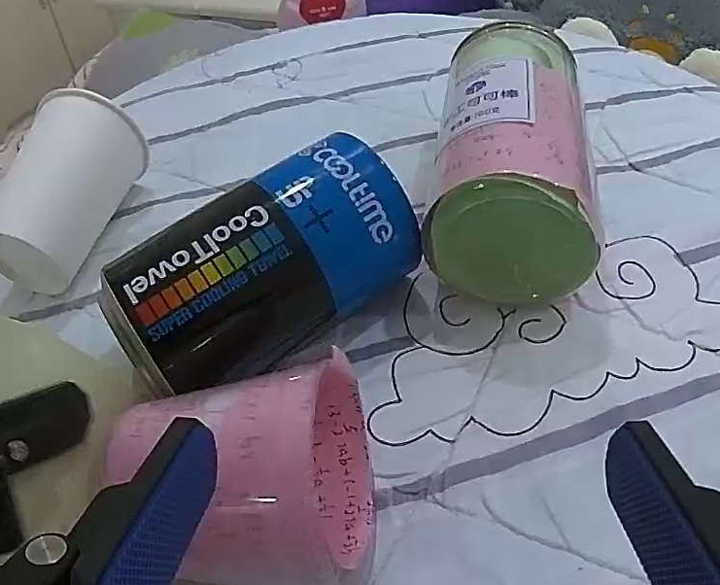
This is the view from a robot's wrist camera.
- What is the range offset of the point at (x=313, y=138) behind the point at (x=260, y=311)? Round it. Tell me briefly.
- It's 5 inches farther away.
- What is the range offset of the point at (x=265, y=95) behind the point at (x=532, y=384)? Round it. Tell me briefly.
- It's 6 inches farther away.
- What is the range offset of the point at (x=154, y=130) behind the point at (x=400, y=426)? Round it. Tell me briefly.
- It's 6 inches farther away.
